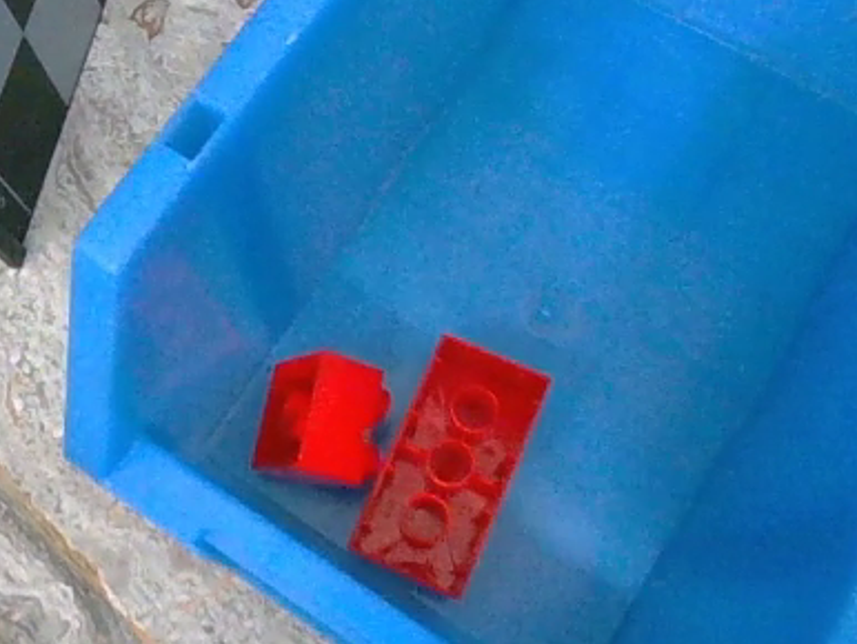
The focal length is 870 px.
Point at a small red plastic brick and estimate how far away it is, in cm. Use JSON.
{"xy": [427, 518], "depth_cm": 22.9}
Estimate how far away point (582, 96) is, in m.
0.28
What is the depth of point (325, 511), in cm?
24.6
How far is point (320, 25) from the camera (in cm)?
17.4
